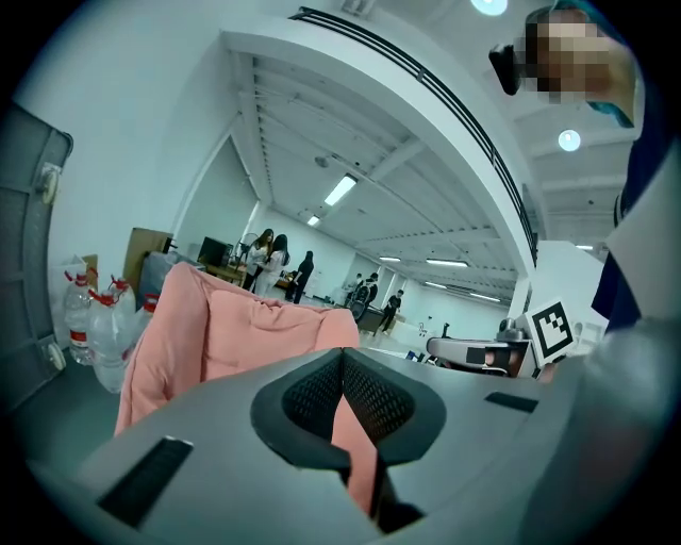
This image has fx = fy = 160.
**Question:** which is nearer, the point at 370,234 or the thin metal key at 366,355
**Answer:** Not in this picture

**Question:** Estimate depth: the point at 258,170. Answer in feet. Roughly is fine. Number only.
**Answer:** 10

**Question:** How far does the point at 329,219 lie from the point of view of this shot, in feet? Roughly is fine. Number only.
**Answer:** 16

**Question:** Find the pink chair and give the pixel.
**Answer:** 234,330

